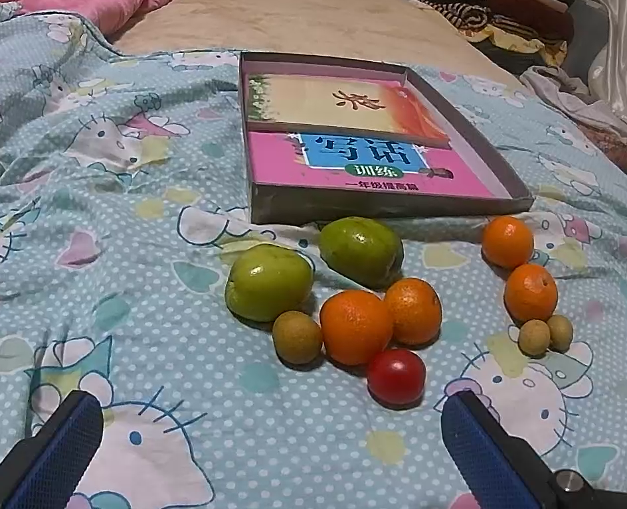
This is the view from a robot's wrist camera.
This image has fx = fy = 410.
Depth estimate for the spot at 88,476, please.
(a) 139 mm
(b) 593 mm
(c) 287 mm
(a)
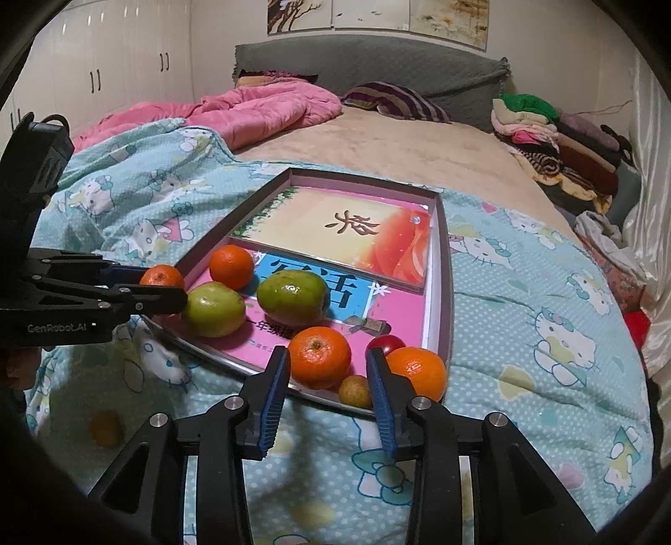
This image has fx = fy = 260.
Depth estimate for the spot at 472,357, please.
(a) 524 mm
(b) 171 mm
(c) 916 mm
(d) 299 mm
(b)
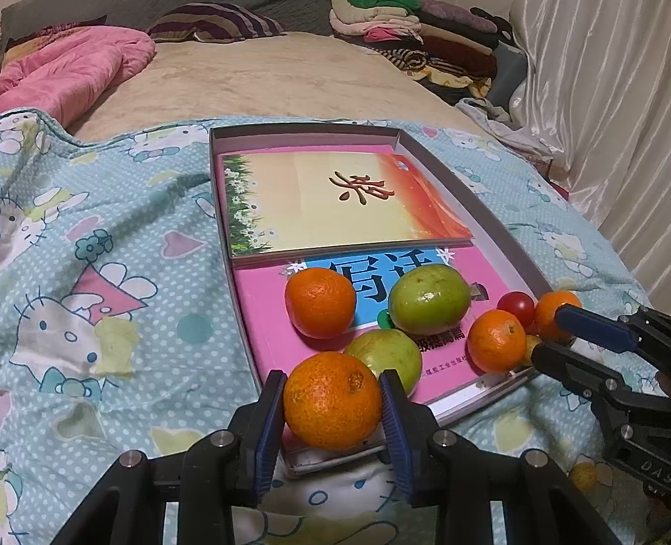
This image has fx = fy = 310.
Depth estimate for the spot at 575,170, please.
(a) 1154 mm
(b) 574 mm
(a)
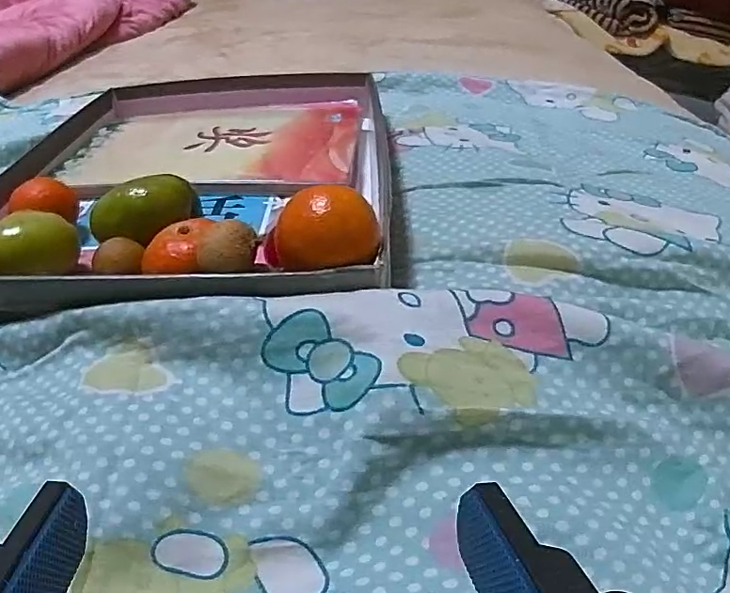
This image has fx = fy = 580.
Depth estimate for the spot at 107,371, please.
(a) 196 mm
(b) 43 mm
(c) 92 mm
(a)
